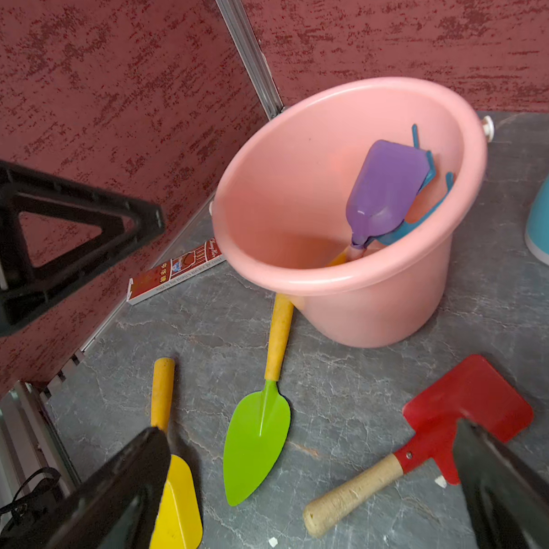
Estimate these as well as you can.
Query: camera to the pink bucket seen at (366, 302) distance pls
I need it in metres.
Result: Approximately 0.235 m
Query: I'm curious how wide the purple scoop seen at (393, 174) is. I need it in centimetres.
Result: Approximately 6.1 cm
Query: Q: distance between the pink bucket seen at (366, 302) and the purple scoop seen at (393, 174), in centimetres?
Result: Approximately 12.8 cm
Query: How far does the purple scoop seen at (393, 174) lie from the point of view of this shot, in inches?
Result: Approximately 11.5 in
